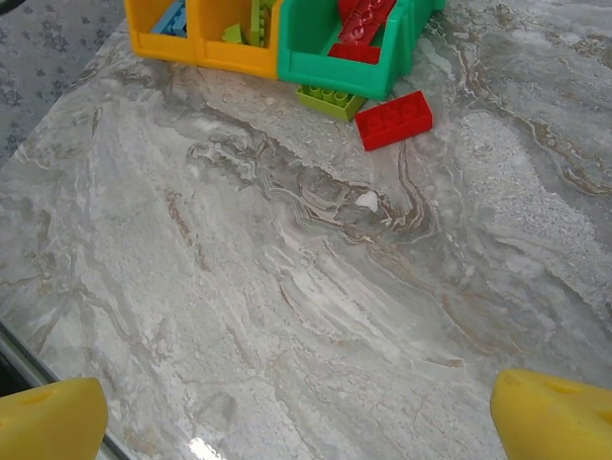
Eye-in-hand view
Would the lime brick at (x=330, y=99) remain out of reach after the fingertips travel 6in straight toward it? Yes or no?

yes

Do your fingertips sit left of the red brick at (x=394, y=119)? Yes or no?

yes

